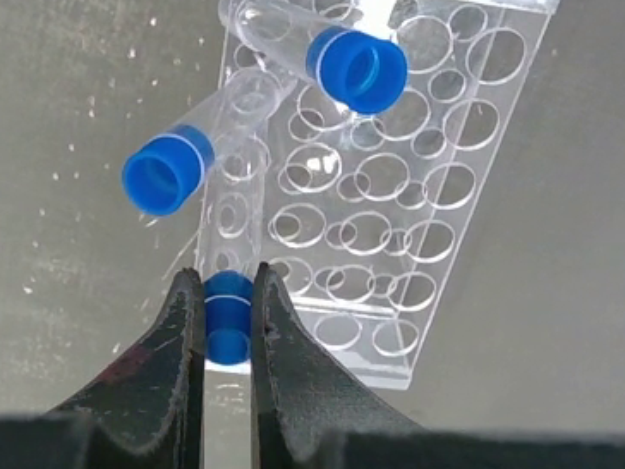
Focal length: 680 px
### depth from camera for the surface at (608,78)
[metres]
0.208 metres or so.

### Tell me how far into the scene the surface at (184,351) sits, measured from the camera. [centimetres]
Roughly 9.8 centimetres from the viewpoint.

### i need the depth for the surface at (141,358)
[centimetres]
The surface at (141,358) sits about 9.4 centimetres away.

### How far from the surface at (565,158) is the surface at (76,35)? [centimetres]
Estimated: 15.8 centimetres.

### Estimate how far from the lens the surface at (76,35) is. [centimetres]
Somewhere near 18.7 centimetres.

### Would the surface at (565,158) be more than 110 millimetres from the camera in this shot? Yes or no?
Yes.

